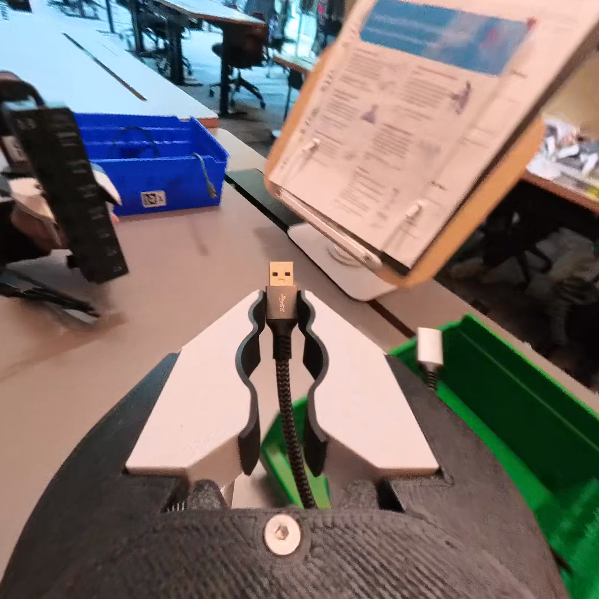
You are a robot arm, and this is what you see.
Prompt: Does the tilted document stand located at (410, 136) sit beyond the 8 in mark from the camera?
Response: yes

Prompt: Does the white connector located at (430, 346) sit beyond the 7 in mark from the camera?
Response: yes

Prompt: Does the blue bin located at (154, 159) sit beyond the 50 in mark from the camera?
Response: no

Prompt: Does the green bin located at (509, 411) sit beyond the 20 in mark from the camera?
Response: no

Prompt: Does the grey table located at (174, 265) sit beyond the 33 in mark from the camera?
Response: no

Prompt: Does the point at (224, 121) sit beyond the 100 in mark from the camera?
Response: yes

